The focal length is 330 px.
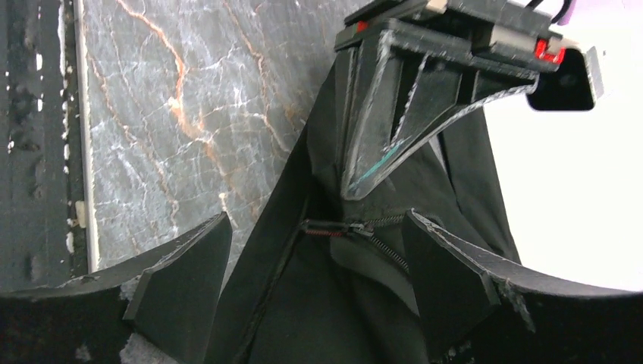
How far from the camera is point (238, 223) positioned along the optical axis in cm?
21.1

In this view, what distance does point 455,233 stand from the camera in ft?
1.304

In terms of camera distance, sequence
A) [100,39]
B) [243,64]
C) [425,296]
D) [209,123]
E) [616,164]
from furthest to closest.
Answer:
[616,164], [243,64], [209,123], [100,39], [425,296]

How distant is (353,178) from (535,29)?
11.2cm

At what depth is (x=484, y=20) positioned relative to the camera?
0.479 ft

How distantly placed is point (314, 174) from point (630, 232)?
0.631 m

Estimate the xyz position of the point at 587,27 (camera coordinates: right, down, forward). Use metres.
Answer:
(0.476, -0.277, 0.579)

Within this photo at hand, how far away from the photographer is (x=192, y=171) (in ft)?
0.634

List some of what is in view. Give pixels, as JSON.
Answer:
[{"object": "zipper slider", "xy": [356, 227]}]

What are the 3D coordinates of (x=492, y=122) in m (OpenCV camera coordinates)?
(0.366, -0.129, 0.691)

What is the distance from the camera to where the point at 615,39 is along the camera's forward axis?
553mm

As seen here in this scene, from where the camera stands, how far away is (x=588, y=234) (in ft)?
1.888

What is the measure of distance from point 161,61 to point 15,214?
0.348ft

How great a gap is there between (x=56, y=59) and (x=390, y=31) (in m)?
0.155

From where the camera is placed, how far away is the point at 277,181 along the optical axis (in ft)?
0.786

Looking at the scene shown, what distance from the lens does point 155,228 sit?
0.569 ft

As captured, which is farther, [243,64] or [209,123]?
[243,64]

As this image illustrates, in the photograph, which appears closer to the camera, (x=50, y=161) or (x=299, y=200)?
(x=50, y=161)
